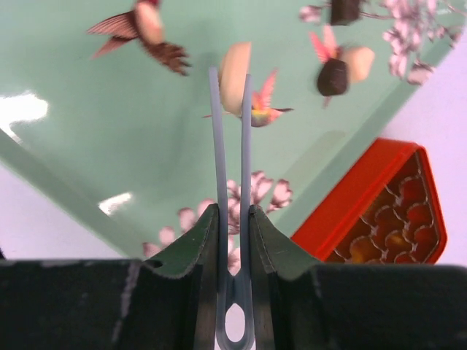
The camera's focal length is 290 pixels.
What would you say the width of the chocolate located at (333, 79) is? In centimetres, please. Roughly 2.6 cm.
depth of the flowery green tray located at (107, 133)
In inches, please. Roughly 7.1 in.
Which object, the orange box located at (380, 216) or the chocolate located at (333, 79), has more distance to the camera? The orange box.
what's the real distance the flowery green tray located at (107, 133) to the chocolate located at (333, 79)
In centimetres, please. Roughly 18.7 cm.
